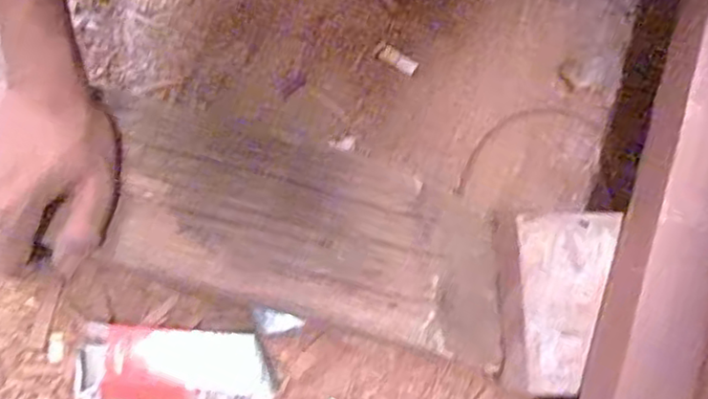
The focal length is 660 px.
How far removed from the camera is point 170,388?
43.8 centimetres

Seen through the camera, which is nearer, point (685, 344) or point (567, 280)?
point (685, 344)

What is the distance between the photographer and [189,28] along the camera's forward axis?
1.671 ft

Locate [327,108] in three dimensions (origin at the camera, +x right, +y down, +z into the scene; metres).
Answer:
(-0.022, -0.069, 0.508)

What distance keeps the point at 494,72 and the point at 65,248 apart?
34.2 cm

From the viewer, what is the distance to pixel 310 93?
1.675 feet

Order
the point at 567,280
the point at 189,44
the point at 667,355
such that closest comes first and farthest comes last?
1. the point at 667,355
2. the point at 567,280
3. the point at 189,44

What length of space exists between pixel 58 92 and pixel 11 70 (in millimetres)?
36

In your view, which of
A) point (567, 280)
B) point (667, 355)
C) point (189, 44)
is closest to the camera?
point (667, 355)

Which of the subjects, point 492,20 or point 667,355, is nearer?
point 667,355

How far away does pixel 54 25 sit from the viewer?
349 millimetres

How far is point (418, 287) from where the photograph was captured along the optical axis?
0.407 metres

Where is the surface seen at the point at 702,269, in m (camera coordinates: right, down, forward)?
(0.186, 0.038, 0.391)

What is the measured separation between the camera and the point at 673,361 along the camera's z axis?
1.261 feet

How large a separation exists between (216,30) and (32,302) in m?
0.250

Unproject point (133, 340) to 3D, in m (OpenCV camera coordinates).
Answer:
(-0.151, 0.096, 0.436)

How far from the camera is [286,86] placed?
511 mm

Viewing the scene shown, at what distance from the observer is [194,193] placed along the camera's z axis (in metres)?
0.411

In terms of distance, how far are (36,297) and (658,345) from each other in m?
0.400

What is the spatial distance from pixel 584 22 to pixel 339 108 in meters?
0.198

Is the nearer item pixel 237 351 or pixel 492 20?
pixel 237 351

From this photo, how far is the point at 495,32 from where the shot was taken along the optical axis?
21.19 inches

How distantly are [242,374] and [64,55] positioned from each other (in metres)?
0.235
